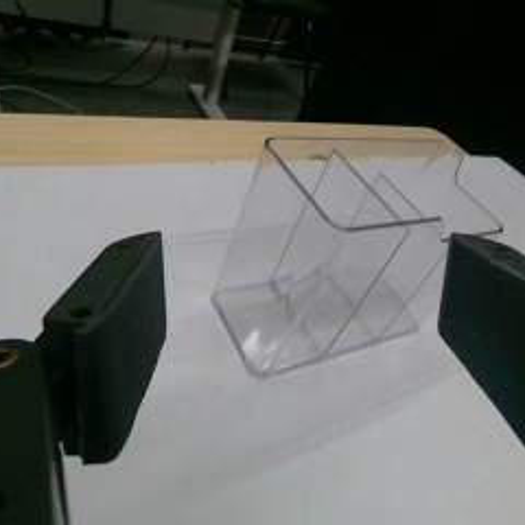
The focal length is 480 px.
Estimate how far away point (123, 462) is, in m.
0.190
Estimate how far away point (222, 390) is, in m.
0.228
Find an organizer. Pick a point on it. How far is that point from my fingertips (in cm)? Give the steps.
Where the fingertips would meet: at (311, 294), depth ≈ 11.4 cm
Organizer: at (344, 257), depth ≈ 19.1 cm
Ahead = object depth - fingertip depth = 19.1 - 11.4 = 7.7 cm
Right of the fingertips ≈ 2.0 cm
Down from the fingertips ≈ -1.0 cm
Straight-line distance = √(ahead² + right² + down²) = √(7.7² + 2.0² + (-1.0)²) = 8.0 cm
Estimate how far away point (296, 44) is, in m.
2.350
